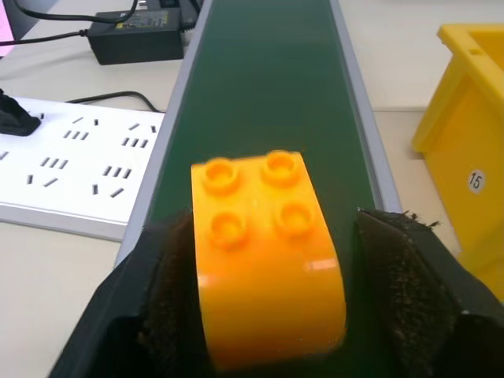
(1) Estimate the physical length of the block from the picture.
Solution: I'd say 5 centimetres.
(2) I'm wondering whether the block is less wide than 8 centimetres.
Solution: yes
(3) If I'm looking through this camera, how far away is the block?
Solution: Close to 7 centimetres.
